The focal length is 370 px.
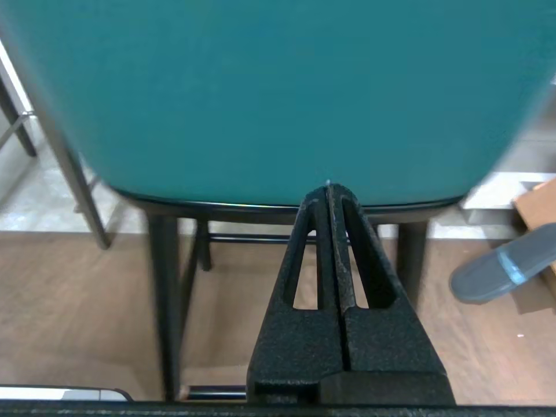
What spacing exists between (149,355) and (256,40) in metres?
0.776

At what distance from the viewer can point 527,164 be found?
1.147m

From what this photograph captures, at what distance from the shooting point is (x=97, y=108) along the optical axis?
0.234 metres

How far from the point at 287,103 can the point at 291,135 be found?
2.4 cm

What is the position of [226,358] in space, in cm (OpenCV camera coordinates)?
(-10.9, 31.9, 79.9)

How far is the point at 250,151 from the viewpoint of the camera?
9.79 inches

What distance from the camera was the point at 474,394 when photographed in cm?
73.2

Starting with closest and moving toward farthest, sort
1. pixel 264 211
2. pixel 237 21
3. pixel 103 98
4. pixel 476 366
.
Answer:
pixel 237 21 → pixel 103 98 → pixel 264 211 → pixel 476 366

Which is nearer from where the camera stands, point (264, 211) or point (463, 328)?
point (264, 211)

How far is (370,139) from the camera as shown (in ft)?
0.776

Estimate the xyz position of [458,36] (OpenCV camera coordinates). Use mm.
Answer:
(92, -87, 183)

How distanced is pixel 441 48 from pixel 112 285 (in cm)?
93.2

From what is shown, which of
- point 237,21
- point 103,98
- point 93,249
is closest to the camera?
point 237,21

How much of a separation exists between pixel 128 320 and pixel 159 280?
0.499m

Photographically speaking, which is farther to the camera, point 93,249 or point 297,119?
point 93,249

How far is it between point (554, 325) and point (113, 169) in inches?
39.80

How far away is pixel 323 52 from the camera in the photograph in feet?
0.629

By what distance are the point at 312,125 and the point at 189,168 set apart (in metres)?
0.093

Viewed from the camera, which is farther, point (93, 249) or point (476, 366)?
point (93, 249)

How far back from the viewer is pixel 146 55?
19.9cm

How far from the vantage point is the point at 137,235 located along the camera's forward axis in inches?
41.68

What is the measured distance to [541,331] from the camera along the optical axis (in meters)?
0.832

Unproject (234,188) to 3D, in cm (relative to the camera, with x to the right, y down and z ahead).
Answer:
(-3.1, -1.5, 28.1)
